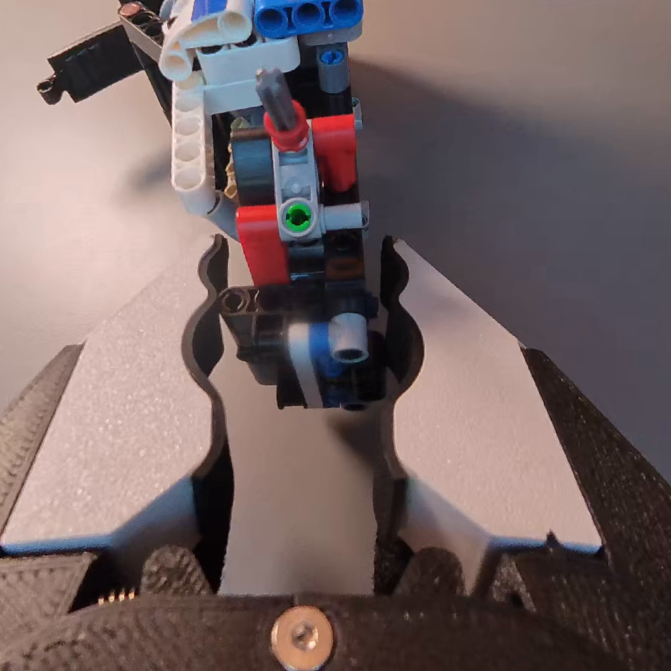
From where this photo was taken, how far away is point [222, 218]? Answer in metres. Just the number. 0.109
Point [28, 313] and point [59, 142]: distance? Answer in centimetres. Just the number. 10.9
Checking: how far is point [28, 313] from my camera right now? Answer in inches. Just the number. 8.2
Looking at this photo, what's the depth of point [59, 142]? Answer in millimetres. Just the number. 259
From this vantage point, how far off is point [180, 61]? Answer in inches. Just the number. 4.2
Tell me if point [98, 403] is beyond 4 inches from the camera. No
